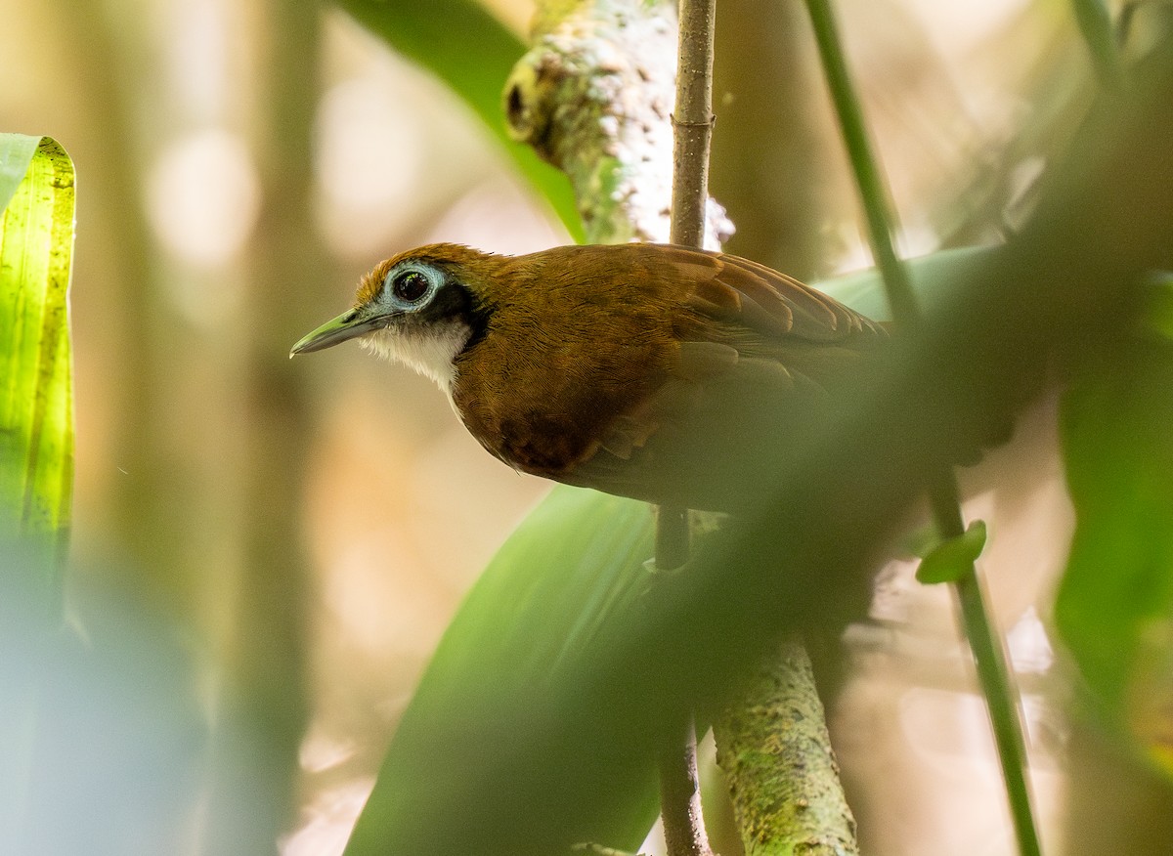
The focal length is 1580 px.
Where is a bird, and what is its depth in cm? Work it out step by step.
Location: (614, 360)
Endpoints: (304, 336), (834, 388)
Size in the image = sqrt((834 - 304)^2 + (388 - 336)^2) = 533 px
Real size ≈ 10.3 cm
Distance = focal length * real size / size in the image = 1580 * 10.3 / 533 = 30.5 cm
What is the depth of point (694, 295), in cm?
30.4
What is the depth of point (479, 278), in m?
0.344
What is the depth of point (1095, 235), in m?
0.145
